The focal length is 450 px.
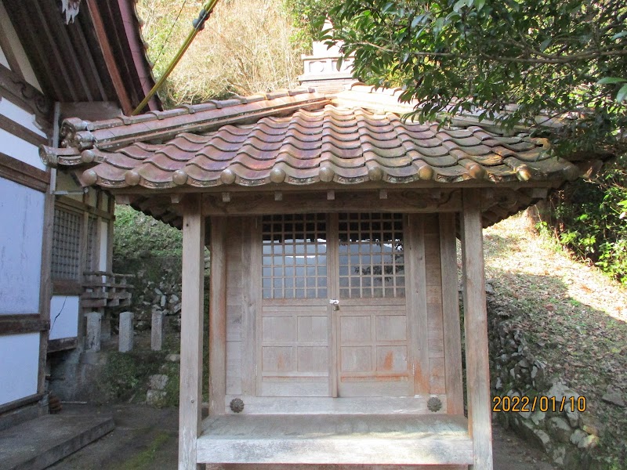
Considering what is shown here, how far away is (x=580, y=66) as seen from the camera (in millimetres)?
3604

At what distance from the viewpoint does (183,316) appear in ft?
13.2

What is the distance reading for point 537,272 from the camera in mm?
10516

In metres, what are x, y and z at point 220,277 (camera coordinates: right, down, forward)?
(-1.00, 0.46, 4.79)

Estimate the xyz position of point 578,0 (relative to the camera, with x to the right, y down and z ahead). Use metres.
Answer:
(1.83, -1.63, 3.09)

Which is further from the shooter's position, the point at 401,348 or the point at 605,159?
the point at 401,348

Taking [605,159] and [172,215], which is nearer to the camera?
[605,159]

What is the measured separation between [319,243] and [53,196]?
15.2ft

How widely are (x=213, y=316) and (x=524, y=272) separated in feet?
27.5

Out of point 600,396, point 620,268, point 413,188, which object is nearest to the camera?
point 413,188

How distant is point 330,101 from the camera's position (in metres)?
5.76

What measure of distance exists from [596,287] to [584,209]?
6.71 feet

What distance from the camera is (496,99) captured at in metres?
3.83

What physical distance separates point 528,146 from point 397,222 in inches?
60.3

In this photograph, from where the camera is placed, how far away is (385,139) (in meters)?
4.37

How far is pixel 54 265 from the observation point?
7746 mm

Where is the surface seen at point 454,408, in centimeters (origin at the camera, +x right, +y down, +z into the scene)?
(145, 178, 457)

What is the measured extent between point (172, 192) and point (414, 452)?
3043mm

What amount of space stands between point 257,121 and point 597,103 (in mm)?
3350

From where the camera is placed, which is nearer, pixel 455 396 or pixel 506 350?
pixel 455 396

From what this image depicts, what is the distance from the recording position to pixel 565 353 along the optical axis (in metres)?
6.95

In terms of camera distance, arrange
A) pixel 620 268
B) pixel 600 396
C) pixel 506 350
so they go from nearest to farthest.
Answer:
pixel 600 396 < pixel 506 350 < pixel 620 268

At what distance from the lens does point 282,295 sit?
16.1ft
